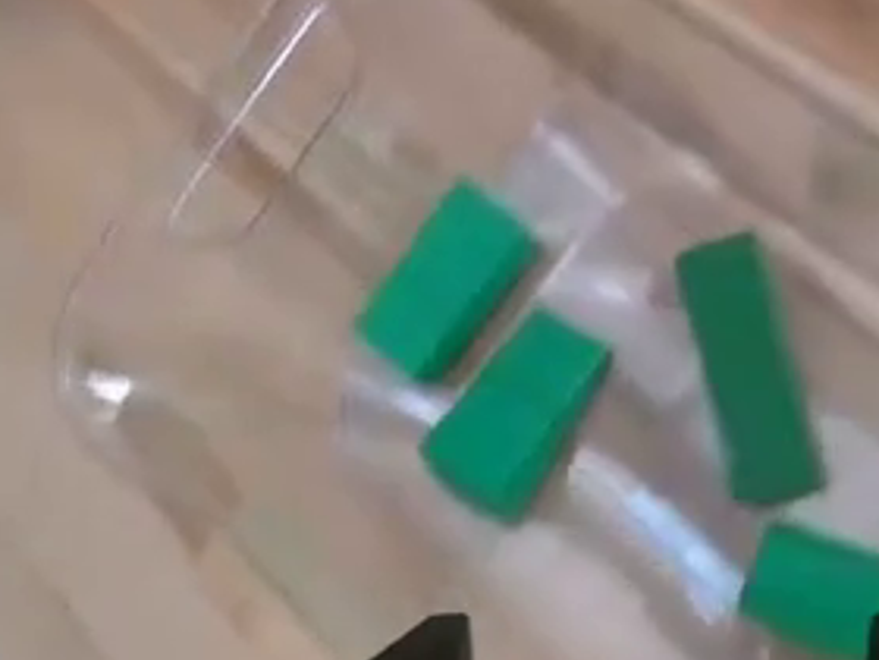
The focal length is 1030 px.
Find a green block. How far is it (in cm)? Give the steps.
Pixel: (475, 246)
Endpoints: (391, 359), (504, 208)
Span in the image = sqrt((504 - 391)^2 + (359 - 208)^2) = 189 px
Actual span ≈ 5.9 cm
Depth = focal length * actual span / span in the image = 1030 * 5.9 / 189 = 32.2 cm
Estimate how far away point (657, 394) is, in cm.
31.4
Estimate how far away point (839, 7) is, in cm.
30.6
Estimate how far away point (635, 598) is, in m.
0.310
